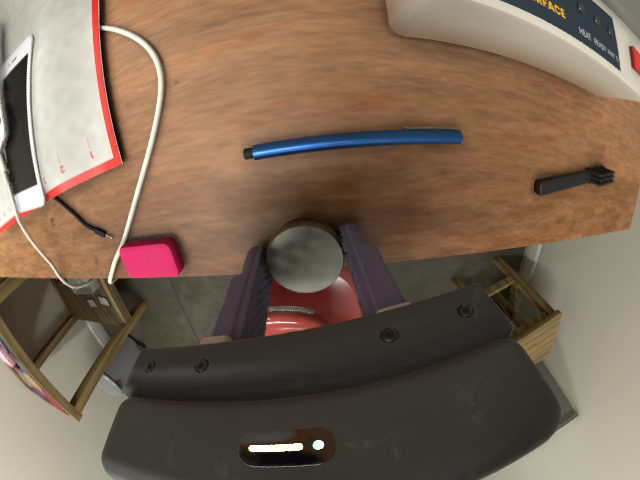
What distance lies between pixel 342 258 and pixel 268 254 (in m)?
0.040

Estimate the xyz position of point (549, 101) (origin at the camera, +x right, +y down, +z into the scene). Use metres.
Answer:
(0.163, -0.098, 0.109)

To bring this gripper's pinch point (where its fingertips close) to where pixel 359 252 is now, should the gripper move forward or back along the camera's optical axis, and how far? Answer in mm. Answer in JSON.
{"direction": "back", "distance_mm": 38}

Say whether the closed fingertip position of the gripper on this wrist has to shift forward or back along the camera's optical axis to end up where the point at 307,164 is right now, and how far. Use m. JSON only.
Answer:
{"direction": "back", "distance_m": 0.019}

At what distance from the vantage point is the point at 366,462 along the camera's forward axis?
0.102ft

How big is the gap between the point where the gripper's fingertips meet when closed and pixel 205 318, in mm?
1224

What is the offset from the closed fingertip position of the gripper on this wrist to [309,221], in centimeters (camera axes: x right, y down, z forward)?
(0.3, -1.5, -1.7)

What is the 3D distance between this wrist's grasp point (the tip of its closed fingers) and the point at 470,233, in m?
0.112

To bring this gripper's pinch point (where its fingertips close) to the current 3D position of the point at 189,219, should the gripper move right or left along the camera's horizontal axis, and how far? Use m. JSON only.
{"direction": "left", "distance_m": 0.072}

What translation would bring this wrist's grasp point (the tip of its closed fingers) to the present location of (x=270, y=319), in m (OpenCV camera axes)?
(-0.109, 0.183, 0.428)

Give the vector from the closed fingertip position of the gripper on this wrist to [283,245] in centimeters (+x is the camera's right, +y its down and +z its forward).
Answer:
(-1.0, -0.3, -1.8)

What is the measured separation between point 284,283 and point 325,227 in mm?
41

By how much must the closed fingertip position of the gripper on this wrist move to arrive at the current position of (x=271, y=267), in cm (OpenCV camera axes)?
(-1.8, 1.0, -1.2)

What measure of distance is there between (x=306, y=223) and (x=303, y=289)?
41 mm

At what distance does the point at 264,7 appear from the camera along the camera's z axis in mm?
93

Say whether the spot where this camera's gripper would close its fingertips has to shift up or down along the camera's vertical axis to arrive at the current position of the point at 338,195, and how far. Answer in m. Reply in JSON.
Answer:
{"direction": "up", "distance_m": 0.030}

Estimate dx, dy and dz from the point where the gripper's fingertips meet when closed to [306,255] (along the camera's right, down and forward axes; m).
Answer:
(0.002, 0.003, -0.015)

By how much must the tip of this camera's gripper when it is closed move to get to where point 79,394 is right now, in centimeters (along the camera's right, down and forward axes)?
(-91.6, 58.8, 38.1)

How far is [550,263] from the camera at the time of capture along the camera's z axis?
855 mm

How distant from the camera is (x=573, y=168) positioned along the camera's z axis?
129 mm
